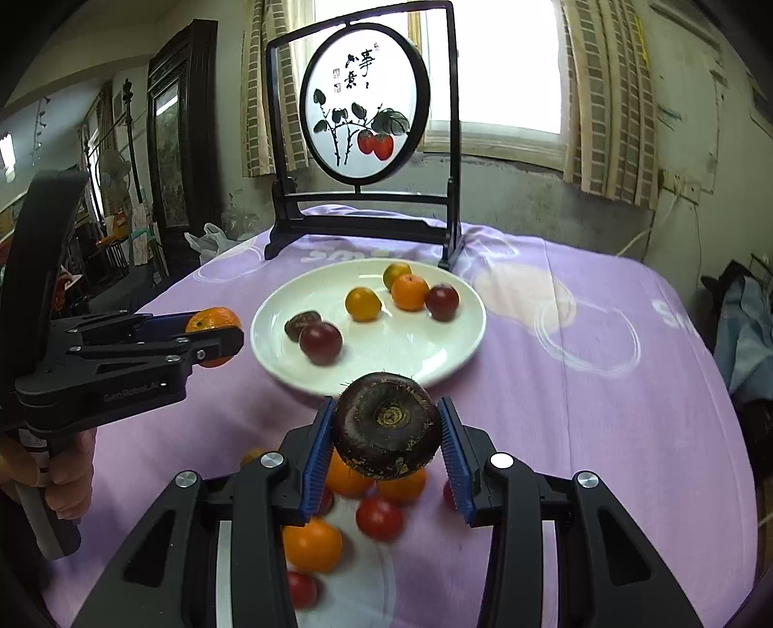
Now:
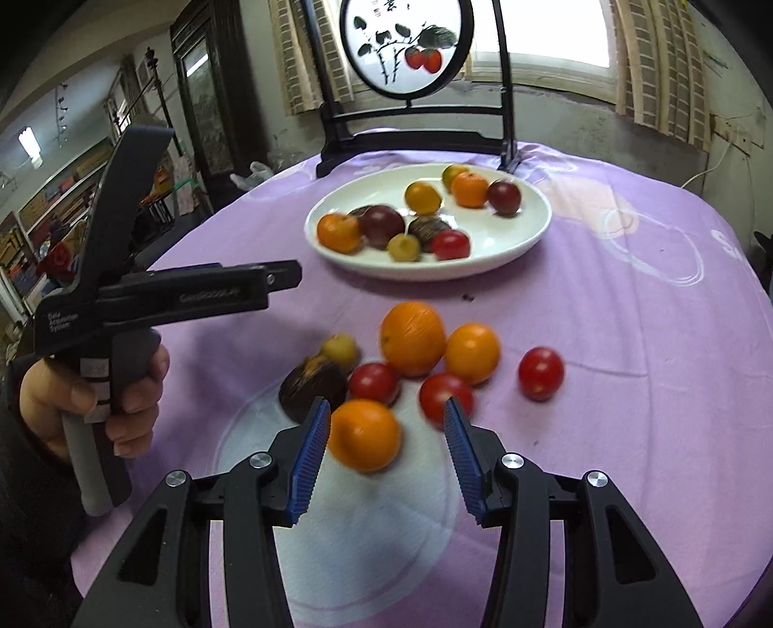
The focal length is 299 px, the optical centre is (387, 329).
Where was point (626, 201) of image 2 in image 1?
[565, 287]
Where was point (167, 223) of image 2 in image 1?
[122, 268]
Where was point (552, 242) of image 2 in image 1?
[487, 346]
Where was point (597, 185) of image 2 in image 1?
[537, 272]
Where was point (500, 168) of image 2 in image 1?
[442, 262]
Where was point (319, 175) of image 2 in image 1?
[267, 256]
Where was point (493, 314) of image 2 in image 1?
hidden
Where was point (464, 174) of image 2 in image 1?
[405, 277]
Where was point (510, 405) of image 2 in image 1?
[438, 517]
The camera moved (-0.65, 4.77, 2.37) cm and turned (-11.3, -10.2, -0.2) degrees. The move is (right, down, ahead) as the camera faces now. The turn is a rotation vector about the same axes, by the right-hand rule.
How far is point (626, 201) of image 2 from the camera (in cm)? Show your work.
In image 1: (565, 287)
Lens distortion: too large to triangulate
Estimated depth ≈ 28.2 cm
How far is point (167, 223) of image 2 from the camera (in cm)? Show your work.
In image 1: (122, 268)
Lens distortion: too large to triangulate
Estimated depth ≈ 254.2 cm
